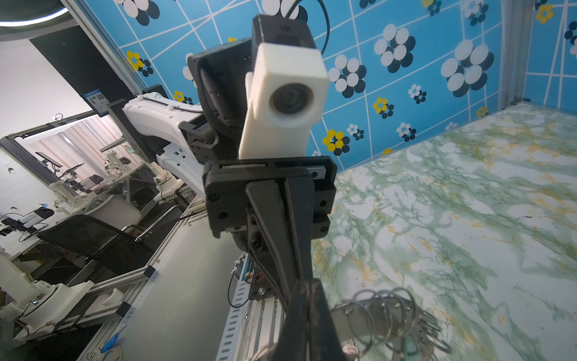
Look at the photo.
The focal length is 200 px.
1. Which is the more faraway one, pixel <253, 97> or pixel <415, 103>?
pixel <415, 103>
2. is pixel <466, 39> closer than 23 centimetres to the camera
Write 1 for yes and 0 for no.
0
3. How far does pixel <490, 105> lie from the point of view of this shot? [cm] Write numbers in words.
sixty-four centimetres
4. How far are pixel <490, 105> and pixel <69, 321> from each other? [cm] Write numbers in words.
one hundred forty-five centimetres
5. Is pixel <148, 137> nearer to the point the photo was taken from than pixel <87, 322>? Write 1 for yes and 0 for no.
1
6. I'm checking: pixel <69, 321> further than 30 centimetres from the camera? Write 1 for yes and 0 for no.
1
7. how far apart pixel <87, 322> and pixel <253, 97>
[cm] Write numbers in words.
ninety centimetres
